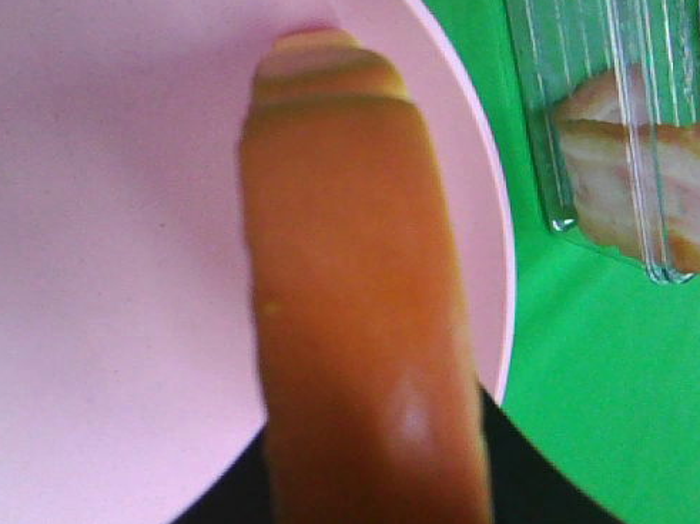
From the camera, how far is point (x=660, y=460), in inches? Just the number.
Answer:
12.2
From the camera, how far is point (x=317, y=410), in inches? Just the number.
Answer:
2.5
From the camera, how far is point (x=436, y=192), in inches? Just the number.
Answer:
2.7
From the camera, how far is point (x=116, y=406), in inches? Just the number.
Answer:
6.6
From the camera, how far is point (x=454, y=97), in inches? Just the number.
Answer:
6.8
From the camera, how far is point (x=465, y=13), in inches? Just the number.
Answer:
8.1
